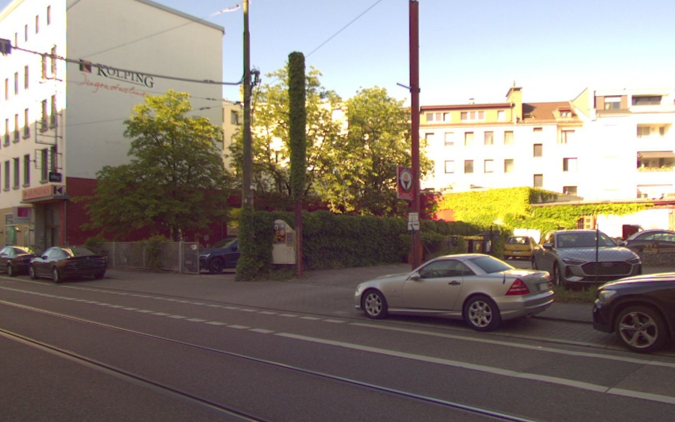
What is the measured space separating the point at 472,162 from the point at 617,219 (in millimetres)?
23625

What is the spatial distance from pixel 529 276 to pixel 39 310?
10583mm

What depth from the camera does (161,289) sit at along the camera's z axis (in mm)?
17557

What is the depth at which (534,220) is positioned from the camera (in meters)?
37.6

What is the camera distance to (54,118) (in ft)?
104

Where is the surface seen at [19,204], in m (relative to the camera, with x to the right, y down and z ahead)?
(-22.09, -0.39, 36.56)

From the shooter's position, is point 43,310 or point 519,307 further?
point 43,310

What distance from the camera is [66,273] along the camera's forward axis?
20.8 m

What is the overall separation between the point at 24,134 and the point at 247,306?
31099 millimetres

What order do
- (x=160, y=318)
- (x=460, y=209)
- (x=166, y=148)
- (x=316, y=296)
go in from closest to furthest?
(x=160, y=318) → (x=316, y=296) → (x=166, y=148) → (x=460, y=209)

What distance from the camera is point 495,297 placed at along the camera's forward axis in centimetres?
866

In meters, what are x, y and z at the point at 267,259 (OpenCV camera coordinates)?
(-2.54, 1.74, 18.86)

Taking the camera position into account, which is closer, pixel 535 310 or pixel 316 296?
pixel 535 310

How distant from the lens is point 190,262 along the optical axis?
22.1 m

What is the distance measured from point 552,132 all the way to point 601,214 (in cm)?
2290

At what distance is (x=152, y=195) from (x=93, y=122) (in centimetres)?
823

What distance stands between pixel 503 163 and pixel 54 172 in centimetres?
4275

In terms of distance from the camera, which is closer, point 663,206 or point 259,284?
point 259,284

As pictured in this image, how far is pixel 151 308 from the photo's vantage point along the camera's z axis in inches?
495

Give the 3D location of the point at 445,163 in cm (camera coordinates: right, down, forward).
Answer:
(1200, -506, 5720)

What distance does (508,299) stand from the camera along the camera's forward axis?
8.51m

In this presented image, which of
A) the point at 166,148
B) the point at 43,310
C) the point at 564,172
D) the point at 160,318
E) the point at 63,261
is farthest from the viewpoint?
the point at 564,172

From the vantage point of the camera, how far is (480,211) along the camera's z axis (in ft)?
131
